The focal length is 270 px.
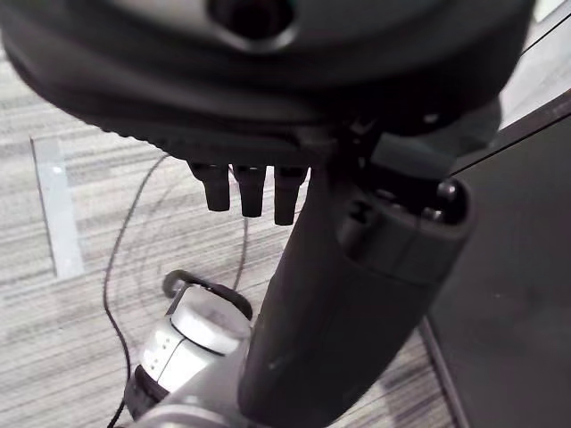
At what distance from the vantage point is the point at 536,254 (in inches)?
9.22

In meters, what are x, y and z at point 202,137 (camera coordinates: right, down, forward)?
(-0.020, -0.020, 0.063)

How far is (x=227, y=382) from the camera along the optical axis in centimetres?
17.3

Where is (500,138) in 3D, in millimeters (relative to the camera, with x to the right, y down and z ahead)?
(192, -76, 242)

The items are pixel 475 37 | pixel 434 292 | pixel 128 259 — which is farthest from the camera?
pixel 128 259

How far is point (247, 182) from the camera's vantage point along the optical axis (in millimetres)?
135

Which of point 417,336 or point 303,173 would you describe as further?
point 417,336

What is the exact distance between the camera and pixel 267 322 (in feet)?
0.31

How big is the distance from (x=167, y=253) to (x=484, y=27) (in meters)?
0.61

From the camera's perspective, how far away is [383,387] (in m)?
0.59

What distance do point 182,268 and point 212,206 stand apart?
46.4cm

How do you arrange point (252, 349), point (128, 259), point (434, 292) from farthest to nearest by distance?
point (128, 259) > point (252, 349) > point (434, 292)

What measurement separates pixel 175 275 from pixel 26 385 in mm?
327

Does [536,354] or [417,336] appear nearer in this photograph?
[536,354]

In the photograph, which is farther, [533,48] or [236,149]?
[533,48]

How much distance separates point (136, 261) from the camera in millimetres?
564

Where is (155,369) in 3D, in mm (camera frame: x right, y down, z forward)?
(-133, 149, 275)

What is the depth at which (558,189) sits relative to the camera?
20.5 cm

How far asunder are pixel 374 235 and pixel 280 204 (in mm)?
104

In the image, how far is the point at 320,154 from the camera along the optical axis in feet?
0.22

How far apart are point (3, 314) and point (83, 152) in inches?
14.06

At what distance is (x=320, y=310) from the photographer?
68 millimetres
